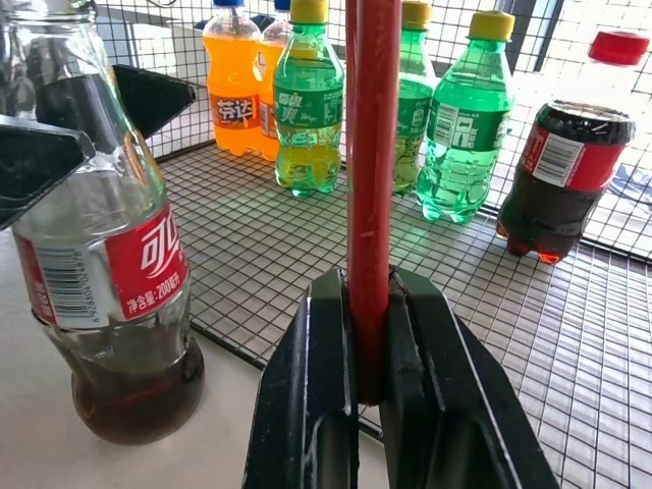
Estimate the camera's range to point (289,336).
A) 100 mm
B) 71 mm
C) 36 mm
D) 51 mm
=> B)
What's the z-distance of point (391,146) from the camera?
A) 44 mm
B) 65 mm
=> B)
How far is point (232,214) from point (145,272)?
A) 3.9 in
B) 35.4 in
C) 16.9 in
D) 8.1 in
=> D)
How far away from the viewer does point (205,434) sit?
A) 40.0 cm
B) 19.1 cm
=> B)
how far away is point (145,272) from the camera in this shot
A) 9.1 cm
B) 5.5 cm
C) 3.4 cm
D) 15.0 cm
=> D)
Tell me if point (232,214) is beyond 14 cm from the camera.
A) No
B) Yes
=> B)
